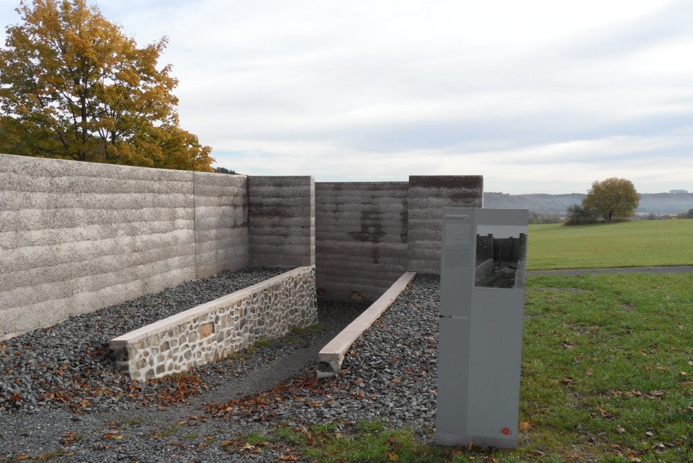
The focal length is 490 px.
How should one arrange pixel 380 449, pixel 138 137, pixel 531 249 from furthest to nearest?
pixel 531 249 > pixel 138 137 > pixel 380 449

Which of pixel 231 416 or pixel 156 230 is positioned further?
pixel 156 230

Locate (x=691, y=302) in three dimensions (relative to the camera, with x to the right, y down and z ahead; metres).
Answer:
(7.51, 1.55, 10.59)

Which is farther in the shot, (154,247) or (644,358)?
(154,247)

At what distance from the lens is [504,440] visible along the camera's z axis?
4.66 metres

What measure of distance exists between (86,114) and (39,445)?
16572 millimetres

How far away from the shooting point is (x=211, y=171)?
21.6 m

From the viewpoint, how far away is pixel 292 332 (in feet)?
39.6

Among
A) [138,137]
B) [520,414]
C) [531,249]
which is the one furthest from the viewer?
[531,249]

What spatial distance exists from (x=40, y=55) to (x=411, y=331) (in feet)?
57.4

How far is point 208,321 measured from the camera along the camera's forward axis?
8.70 meters

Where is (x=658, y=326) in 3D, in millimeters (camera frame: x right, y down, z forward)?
(5594, 1705, 8750)

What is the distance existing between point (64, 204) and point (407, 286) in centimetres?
747

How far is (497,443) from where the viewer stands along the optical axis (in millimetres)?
4676

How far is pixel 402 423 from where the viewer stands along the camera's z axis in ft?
17.1

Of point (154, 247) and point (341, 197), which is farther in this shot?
point (341, 197)

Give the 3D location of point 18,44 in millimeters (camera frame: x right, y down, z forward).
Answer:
(-11901, -6786, 17672)

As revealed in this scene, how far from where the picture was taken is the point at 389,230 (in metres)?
14.3

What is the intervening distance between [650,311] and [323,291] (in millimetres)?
8736

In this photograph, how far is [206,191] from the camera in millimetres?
12008

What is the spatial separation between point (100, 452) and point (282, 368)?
14.6ft

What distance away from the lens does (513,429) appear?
4621mm

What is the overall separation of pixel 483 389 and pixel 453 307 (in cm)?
82
